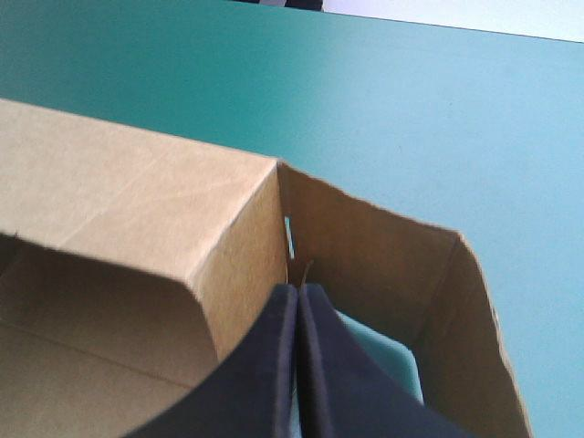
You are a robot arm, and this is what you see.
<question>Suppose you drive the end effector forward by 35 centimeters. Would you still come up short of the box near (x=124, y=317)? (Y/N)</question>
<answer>N</answer>
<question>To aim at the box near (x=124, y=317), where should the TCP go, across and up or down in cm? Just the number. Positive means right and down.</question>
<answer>[-14.9, 16.7]</answer>
